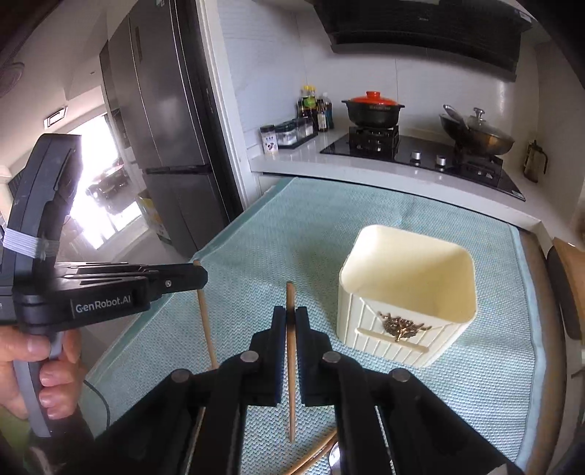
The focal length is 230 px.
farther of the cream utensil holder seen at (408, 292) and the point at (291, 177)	the point at (291, 177)
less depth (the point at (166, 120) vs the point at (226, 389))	the point at (226, 389)
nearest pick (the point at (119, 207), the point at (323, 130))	the point at (323, 130)
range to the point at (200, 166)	0.883 m
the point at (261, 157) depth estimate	0.793 m
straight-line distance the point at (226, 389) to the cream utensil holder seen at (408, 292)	0.330 m
